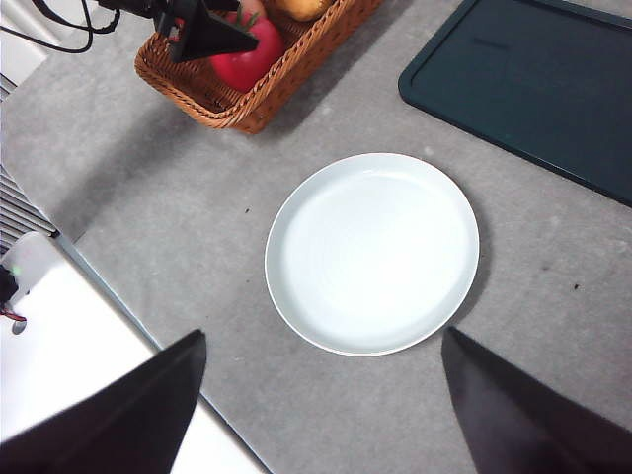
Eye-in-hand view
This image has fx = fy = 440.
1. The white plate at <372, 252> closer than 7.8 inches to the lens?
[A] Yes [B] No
B
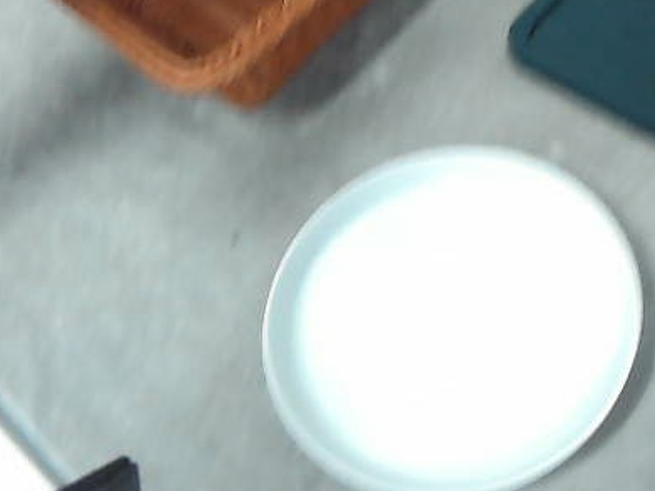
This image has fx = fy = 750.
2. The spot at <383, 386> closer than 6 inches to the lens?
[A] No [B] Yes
A
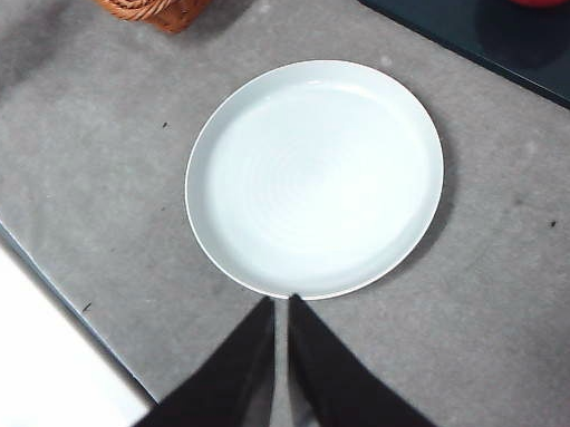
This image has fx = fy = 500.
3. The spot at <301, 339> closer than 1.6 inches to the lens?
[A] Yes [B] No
B
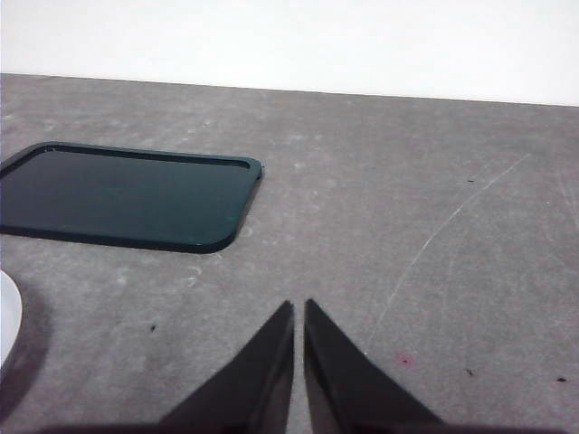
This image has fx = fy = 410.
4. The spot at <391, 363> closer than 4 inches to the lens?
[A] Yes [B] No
B
